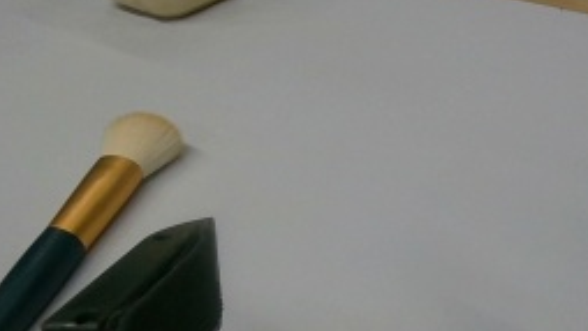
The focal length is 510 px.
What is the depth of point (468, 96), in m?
0.293
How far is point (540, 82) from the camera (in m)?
0.303
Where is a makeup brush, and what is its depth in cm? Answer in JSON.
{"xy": [142, 137], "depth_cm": 23.4}
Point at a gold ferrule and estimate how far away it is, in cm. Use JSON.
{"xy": [112, 181], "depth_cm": 21.9}
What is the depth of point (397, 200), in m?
0.230
